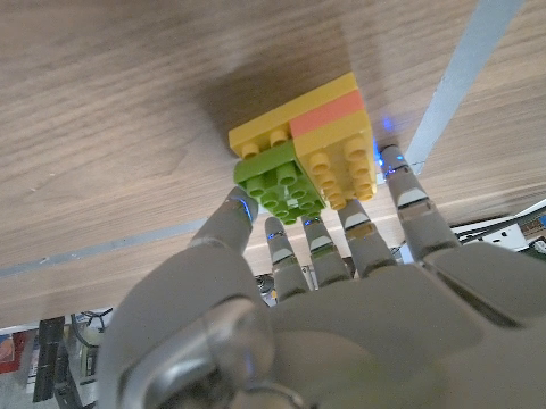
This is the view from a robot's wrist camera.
### If you measured straight from the spot at pixel (528,113) to the legos near (311,152) with a ruler, what would you get (m)?
0.160

### Which is nearer to the camera, would you say: the spot at pixel (528,113) or the legos near (311,152)?
legos near (311,152)

### What is the depth value of the spot at pixel (510,52) (m)?
0.118

### Work out how far the spot at pixel (48,27) is from the camera's viewpoint. Use m.
0.080

### Measure how far the spot at pixel (432,67) and the spot at pixel (415,165) are from each other. Use m.
0.089

### Guess how far the spot at pixel (432,67) is from the lens. Use m.
0.118

